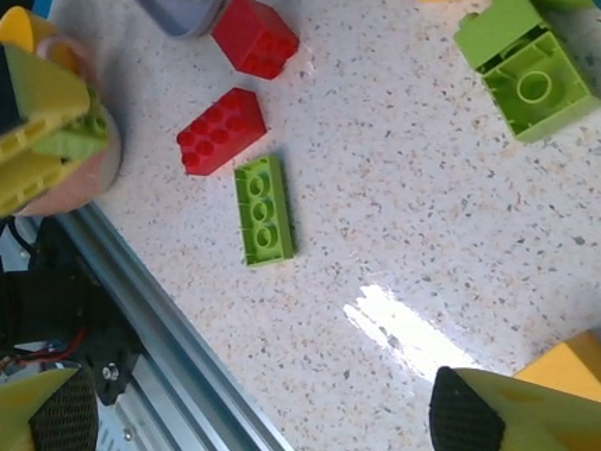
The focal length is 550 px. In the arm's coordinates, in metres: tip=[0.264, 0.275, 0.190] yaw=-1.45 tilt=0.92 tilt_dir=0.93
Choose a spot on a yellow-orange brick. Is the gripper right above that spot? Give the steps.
Yellow-orange brick: pixel (594, 367)
Where the gripper would land: (570, 310)
Gap right in the picture ≈ 0.014 m
Gap up in the picture ≈ -0.017 m
Picture right, in the arm's axes = (cos(yaw), sin(yaw)) = (cos(-1.45), sin(-1.45)) = (0.121, -0.993)
Picture up, in the arm's axes = (-sin(yaw), cos(yaw)) = (0.993, 0.121)
Move = gap right × picture right + gap up × picture up = 0.014 × (0.121, -0.993) + (-0.017) × (0.993, 0.121) = (-0.015, -0.016) m
Target = tip + move = (0.264, 0.275) + (-0.015, -0.016) = (0.249, 0.259) m
Length of the move = √((-0.015)² + (-0.016)²) = 0.022 m
Lined up (within 0.02 m)? 0.022 ≥ 0.02, so no
